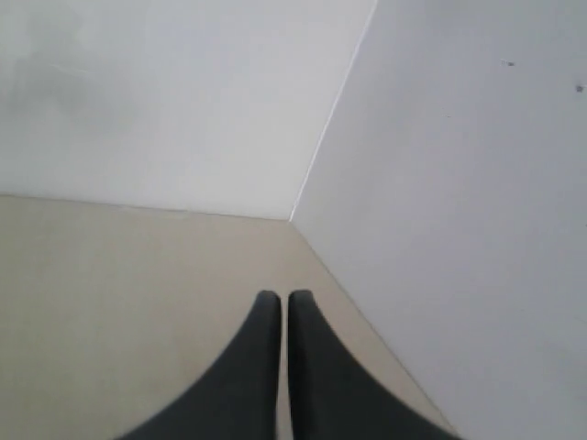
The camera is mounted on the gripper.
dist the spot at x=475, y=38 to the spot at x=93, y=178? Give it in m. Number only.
0.608
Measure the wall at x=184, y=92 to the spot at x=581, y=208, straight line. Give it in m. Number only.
0.568
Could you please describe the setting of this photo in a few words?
A bare corner with plain pale surfaces
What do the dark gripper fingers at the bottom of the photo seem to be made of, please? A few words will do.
Possibly black plastic or rubber
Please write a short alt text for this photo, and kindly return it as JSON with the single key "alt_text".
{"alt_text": "Dark gripper fingers in front of an empty corner with pale grey and beige surfaces"}
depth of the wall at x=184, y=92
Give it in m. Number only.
0.731
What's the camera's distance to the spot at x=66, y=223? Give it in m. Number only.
0.687
